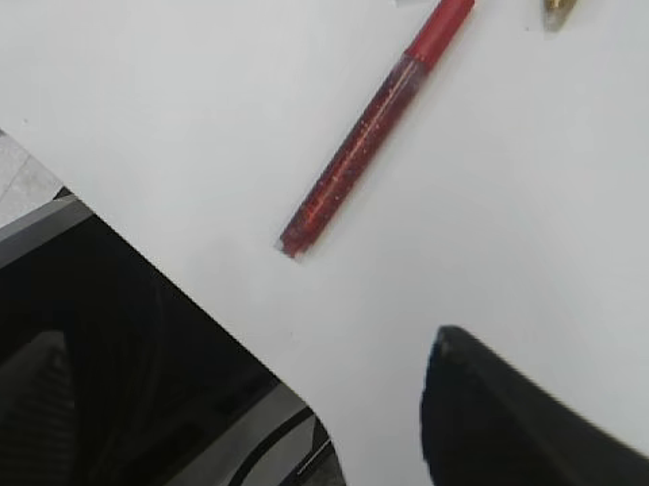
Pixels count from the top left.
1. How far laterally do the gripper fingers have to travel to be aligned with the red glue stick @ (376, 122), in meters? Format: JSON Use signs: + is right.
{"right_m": 0.059}
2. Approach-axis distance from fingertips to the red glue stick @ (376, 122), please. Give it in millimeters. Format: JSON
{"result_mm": 167}
